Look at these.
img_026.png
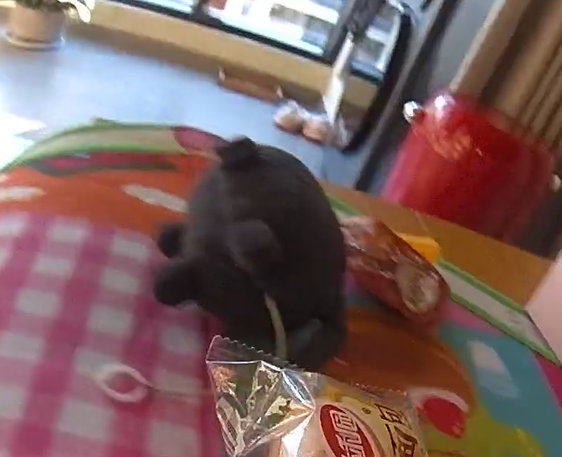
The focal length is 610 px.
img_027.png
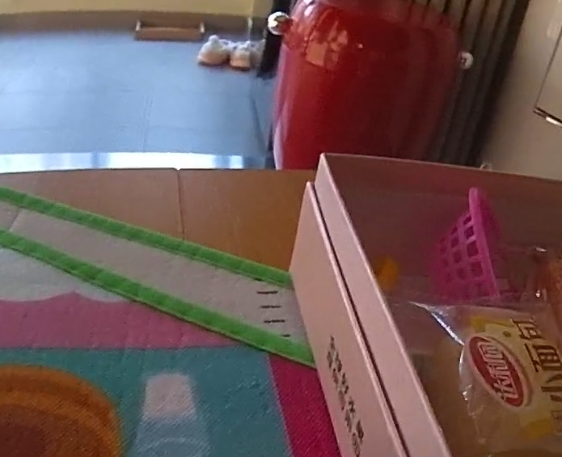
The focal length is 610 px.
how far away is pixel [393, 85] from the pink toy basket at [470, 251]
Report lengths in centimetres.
61.8 cm
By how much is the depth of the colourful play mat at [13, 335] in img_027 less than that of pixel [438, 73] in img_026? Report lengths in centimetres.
106.0 cm
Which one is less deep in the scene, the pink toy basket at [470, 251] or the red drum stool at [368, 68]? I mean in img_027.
The pink toy basket
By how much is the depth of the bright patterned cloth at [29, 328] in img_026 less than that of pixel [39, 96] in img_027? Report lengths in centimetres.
161.1 cm
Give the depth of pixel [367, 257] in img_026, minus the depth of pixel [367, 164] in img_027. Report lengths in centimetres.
7.1 cm
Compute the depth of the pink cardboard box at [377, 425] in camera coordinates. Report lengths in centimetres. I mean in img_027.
17.5 cm
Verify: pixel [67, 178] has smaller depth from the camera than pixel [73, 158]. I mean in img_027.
Yes
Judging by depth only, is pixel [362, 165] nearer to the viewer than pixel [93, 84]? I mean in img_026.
Yes
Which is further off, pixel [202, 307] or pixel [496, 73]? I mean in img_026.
Pixel [496, 73]
